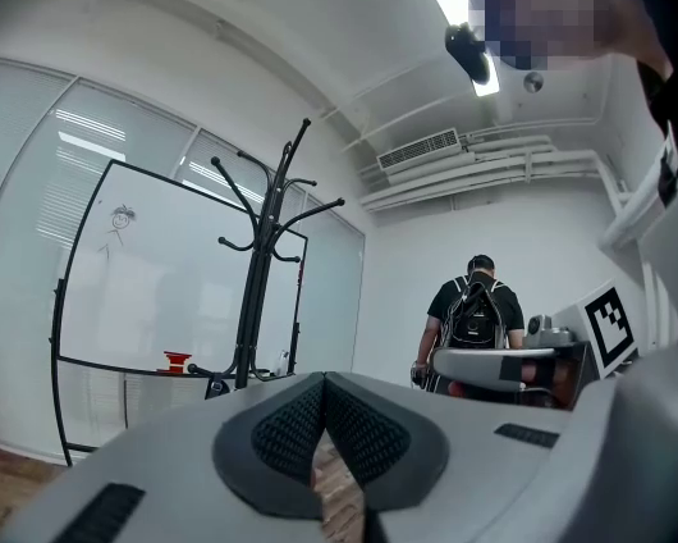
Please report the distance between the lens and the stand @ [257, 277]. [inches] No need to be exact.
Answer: The depth is 18 in.
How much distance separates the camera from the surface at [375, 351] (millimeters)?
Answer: The surface at [375, 351] sits about 2200 mm away.
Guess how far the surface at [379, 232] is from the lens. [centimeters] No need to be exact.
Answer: The depth is 270 cm.
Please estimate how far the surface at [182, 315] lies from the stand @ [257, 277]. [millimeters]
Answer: Around 564 mm, point to point.
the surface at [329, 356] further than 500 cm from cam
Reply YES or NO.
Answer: NO.
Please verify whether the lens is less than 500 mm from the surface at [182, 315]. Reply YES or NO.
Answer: NO.
